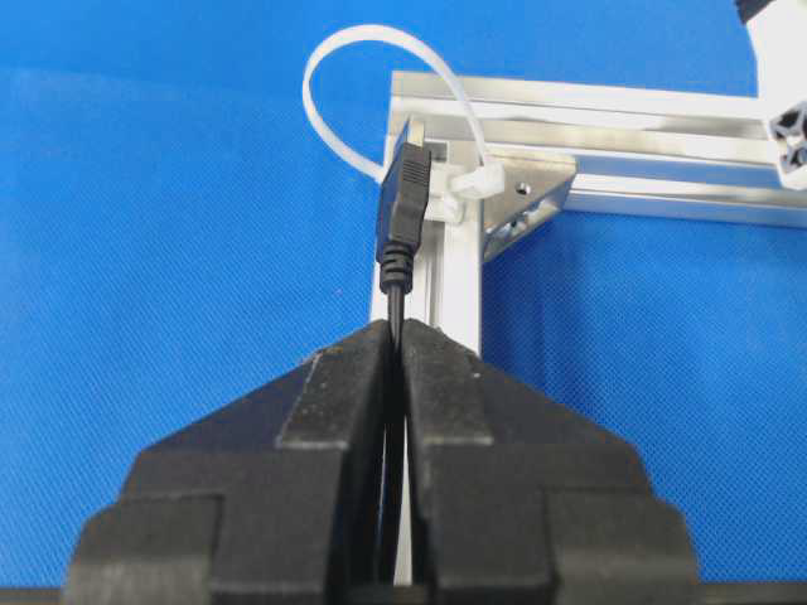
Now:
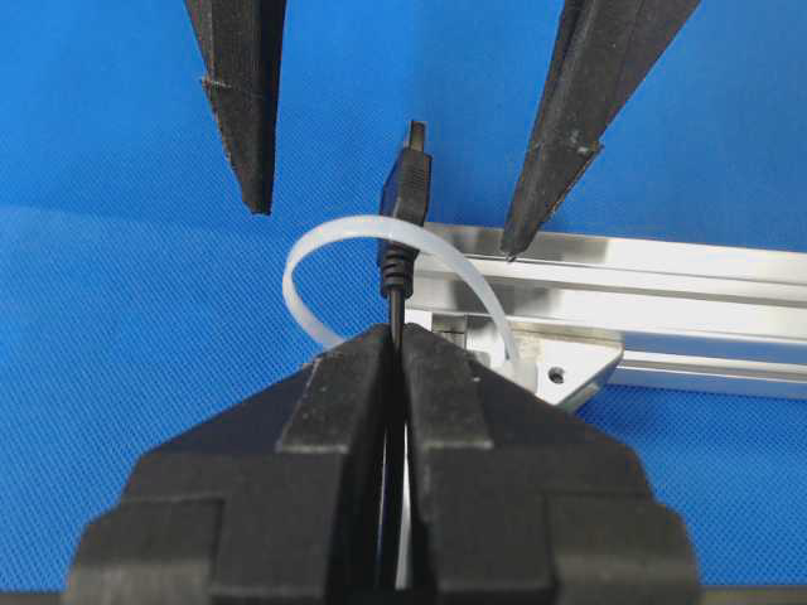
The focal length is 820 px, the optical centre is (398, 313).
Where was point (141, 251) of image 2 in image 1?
[174, 107]
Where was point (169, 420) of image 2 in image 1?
[201, 236]
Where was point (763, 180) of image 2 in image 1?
[712, 59]
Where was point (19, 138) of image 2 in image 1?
[65, 15]
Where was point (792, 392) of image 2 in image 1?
[721, 217]
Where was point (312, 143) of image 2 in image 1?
[320, 23]
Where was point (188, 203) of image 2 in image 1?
[213, 70]
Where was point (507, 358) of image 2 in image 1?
[481, 167]
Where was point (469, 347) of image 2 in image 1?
[451, 165]
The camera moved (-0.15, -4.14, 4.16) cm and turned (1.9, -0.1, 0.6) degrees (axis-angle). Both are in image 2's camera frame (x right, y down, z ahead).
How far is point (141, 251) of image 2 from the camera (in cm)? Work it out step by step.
Same point in image 1: (174, 107)
Lens distortion: small
Corrected for the turn = (174, 107) rotated by (-1.9, 0.1, -0.6) degrees = (175, 138)
Shift in y = 138 − 251 = -113 px
Pixels from centre = 138 − 313 = -175 px
Depth = (focal length × move down − pixels from centre × move ahead) ÷ shift = (820 × (-4.14) − (-175) × 4.16) ÷ (-113) = (-3394.8 − (-728)) ÷ (-113) = -2666.8 ÷ (-113) = 23.6 cm
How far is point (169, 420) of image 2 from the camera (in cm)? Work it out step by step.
Same point in image 1: (201, 236)
Lens distortion: small
Corrected for the turn = (201, 236) rotated by (-1.9, 0.1, -0.6) degrees = (202, 265)
Shift in y = 265 − 420 = -155 px
Pixels from centre = 265 − 313 = -48 px
Depth = (focal length × move down − pixels from centre × move ahead) ÷ shift = (820 × (-4.14) − (-48) × 4.16) ÷ (-155) = (-3394.8 − (-199.68)) ÷ (-155) = -3195.12 ÷ (-155) = 20.6 cm
